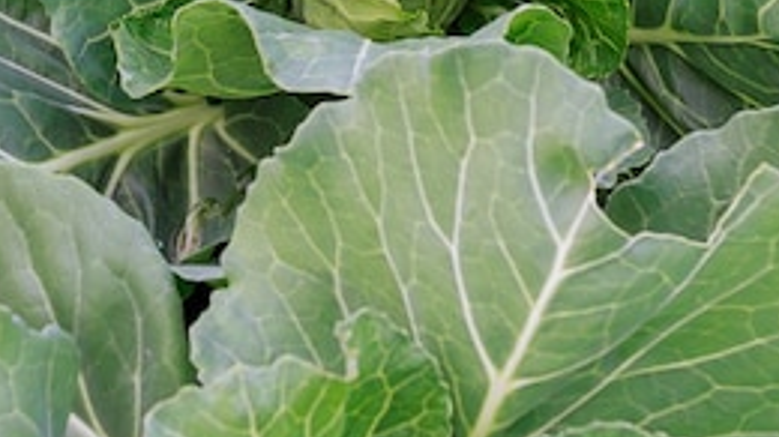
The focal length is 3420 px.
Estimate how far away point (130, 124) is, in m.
1.399
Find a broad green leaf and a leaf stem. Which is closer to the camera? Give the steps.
Broad green leaf: pixel (528, 270), depth ≈ 116.4 cm
Leaf stem: pixel (136, 136), depth ≈ 140.0 cm
Compare the depths: 116.4 < 140.0
Closer to the camera: broad green leaf
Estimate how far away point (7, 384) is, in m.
1.171
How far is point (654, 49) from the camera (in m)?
1.408
